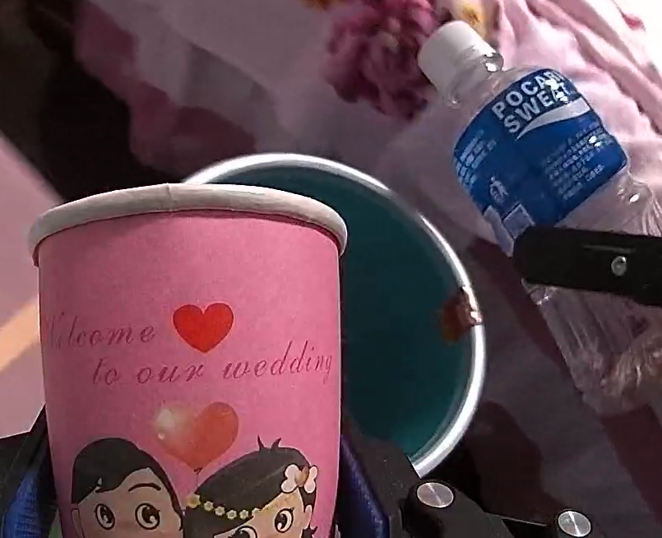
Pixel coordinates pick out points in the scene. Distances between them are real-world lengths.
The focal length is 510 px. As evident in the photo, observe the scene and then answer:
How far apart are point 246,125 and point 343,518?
49.0 centimetres

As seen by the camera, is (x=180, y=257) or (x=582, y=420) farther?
(x=582, y=420)

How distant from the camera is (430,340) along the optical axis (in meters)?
0.377

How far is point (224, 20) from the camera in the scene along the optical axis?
42.4 centimetres

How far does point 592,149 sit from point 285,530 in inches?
5.95

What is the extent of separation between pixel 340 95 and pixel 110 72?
381 millimetres

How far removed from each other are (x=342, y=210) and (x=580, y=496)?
0.405m

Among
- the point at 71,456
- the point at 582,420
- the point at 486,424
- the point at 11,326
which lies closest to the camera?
the point at 71,456

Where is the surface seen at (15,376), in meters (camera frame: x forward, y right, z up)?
(0.166, -0.121, -0.043)

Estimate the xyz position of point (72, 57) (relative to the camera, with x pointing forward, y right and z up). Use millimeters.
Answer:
(748, -433, 380)

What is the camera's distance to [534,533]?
7.8 cm

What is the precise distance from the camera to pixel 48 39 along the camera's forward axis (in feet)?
2.453

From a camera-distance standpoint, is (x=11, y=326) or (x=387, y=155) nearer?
(x=11, y=326)

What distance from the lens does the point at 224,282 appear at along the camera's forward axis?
3.08 inches

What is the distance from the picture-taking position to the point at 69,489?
0.074 meters

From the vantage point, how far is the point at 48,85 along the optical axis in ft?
2.936

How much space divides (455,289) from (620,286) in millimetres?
217

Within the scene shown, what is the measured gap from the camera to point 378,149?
0.415 metres

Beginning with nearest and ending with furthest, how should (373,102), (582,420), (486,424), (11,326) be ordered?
(11,326)
(373,102)
(582,420)
(486,424)

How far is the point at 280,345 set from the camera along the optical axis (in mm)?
82

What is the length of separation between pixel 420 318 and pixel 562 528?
12.48 inches

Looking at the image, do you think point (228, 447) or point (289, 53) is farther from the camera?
point (289, 53)

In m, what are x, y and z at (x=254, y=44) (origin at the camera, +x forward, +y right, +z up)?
(0.426, -0.061, 0.204)
